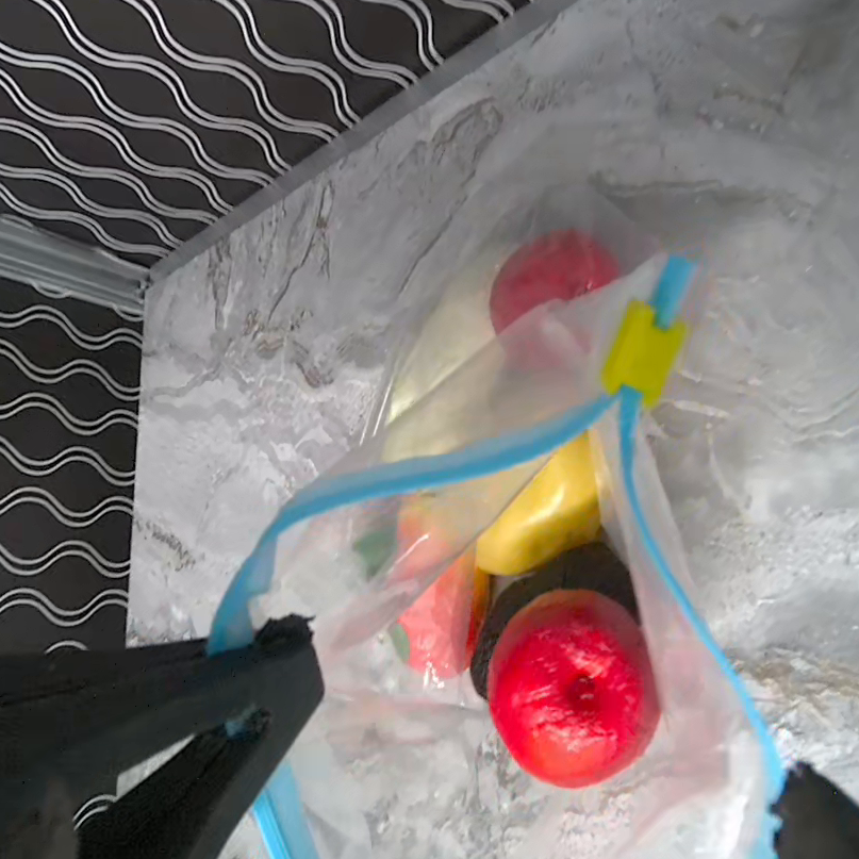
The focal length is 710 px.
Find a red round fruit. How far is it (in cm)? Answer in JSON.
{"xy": [561, 266], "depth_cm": 30.9}
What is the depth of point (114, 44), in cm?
47.2
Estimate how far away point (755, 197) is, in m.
0.309
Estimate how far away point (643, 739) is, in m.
0.238
